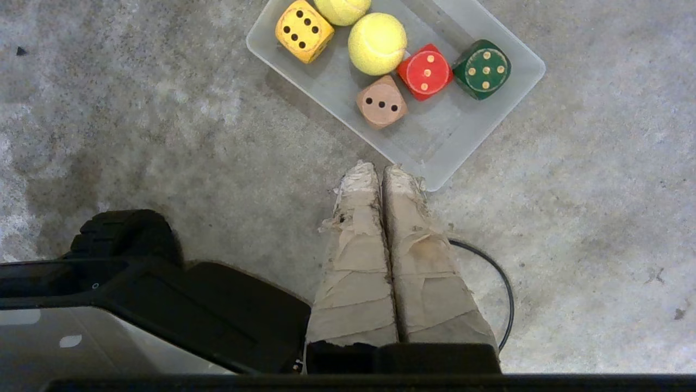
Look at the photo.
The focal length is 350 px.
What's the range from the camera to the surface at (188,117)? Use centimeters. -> around 45.9 centimeters
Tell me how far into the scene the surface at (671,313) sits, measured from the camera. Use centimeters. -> around 52.0 centimeters
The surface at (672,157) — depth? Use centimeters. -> around 44.4 centimeters
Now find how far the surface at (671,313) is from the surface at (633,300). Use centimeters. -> around 6.5 centimeters
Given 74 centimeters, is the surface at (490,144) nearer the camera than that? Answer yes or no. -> yes
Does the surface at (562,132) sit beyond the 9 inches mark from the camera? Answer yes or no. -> yes
